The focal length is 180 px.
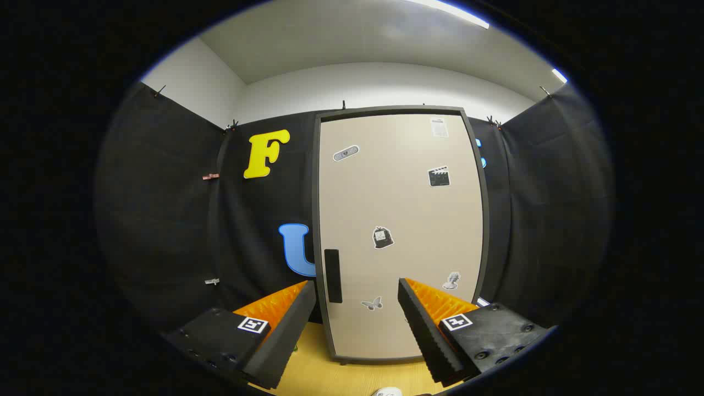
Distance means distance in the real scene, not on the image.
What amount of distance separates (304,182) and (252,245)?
0.447 meters

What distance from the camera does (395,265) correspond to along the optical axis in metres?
0.336

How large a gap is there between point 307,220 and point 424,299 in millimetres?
741

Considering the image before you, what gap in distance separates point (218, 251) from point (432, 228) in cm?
101.0

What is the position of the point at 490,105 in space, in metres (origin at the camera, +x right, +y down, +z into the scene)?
(1.052, -0.902, 0.891)

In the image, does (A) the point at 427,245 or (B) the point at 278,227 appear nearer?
(A) the point at 427,245

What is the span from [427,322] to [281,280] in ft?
2.810

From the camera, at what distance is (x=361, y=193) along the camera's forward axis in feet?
1.187

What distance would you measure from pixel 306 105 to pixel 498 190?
1.307 meters

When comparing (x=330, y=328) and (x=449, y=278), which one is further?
(x=330, y=328)

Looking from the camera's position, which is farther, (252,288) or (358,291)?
(252,288)

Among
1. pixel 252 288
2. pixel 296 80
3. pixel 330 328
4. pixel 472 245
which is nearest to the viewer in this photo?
pixel 472 245

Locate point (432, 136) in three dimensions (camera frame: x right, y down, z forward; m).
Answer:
(0.164, -0.171, 0.337)

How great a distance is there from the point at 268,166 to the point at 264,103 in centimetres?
61.6

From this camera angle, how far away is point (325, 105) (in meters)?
0.918

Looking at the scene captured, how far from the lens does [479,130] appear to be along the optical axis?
88.2 centimetres

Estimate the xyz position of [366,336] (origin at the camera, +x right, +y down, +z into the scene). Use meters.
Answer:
(0.024, 0.386, 0.341)

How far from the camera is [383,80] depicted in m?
0.946

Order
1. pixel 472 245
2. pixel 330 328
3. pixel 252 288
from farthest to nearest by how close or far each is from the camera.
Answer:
pixel 252 288, pixel 330 328, pixel 472 245

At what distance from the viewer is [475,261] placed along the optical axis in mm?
297

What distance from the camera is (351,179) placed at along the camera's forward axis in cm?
36.8

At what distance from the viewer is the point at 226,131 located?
85.4 centimetres

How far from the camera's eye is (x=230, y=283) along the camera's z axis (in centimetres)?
71.7
